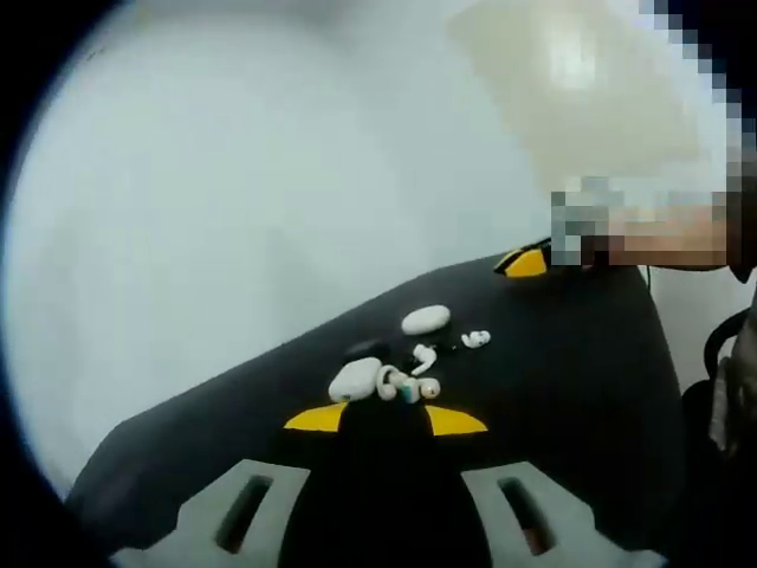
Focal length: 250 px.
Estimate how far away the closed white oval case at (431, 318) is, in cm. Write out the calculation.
Actual span: about 6.2 cm
Opposite edges: (401, 326), (450, 314)
Span in the image = sqrt((450 - 401)^2 + (326 - 314)^2) = 50 px
Distance = focal length * actual span / span in the image = 250 * 6.2 / 50 = 31.0 cm
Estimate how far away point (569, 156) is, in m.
0.483
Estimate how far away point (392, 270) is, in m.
0.878
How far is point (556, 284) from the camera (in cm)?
28.3
